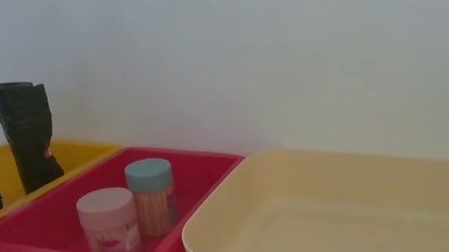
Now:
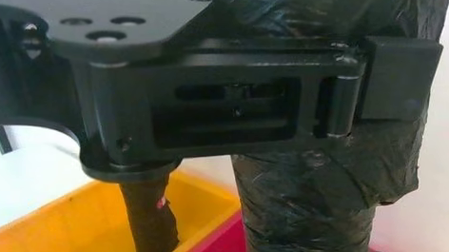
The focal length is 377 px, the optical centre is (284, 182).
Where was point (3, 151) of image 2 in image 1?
out of view
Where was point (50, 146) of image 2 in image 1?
out of view
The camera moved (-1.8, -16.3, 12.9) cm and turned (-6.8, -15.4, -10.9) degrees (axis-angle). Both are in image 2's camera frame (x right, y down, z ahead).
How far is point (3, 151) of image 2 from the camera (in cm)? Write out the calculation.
In image 1: out of view, so can't triangulate
Estimated depth: about 66.0 cm
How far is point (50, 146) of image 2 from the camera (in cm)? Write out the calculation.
In image 1: out of view, so can't triangulate
Estimated depth: about 65.2 cm
